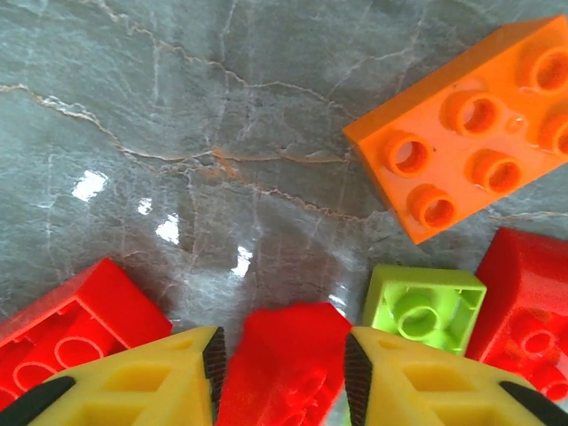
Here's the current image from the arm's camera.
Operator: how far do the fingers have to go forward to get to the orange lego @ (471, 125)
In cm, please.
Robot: 1.0 centimeters.
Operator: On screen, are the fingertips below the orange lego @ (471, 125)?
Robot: Yes.
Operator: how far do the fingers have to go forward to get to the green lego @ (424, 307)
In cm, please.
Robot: 1.3 centimeters.
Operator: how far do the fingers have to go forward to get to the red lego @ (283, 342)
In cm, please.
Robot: 0.6 centimeters.
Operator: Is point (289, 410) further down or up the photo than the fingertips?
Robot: In the photo, point (289, 410) appears further down.
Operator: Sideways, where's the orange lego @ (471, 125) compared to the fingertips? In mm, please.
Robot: 41 millimeters right, approximately.
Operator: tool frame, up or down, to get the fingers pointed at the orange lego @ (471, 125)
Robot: Move up.
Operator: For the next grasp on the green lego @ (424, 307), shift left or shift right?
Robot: I'm going with right.
